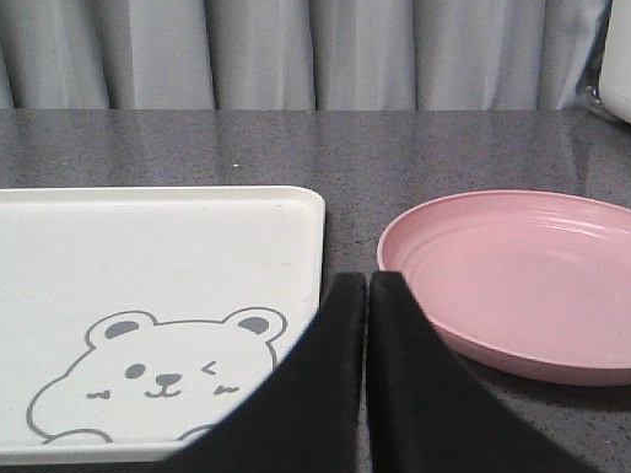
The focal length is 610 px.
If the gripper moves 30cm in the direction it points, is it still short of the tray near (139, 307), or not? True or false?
False
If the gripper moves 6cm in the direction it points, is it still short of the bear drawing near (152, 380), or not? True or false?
True
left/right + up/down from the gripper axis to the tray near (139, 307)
0.13m left, then 0.13m down
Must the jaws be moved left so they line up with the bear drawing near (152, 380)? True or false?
True
